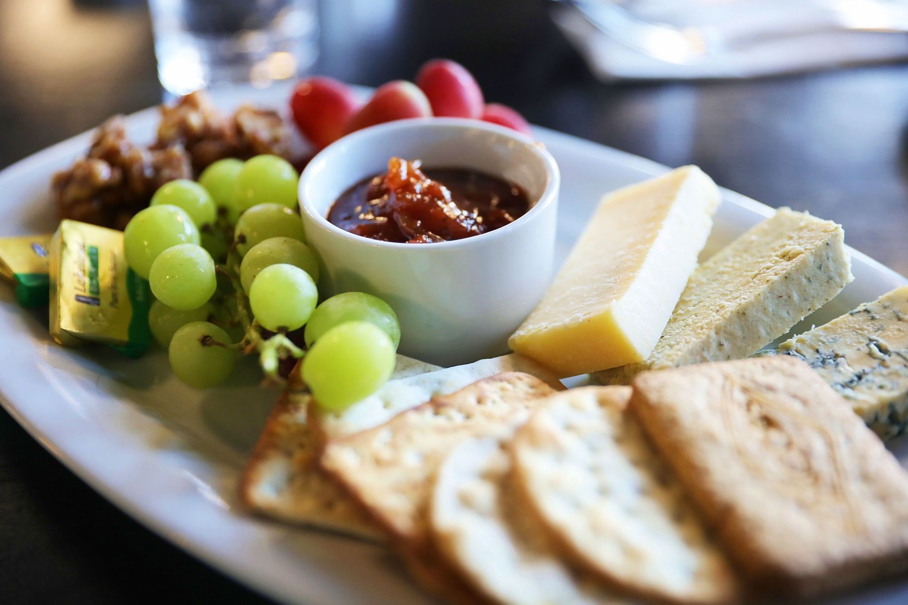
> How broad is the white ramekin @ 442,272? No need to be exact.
7 cm
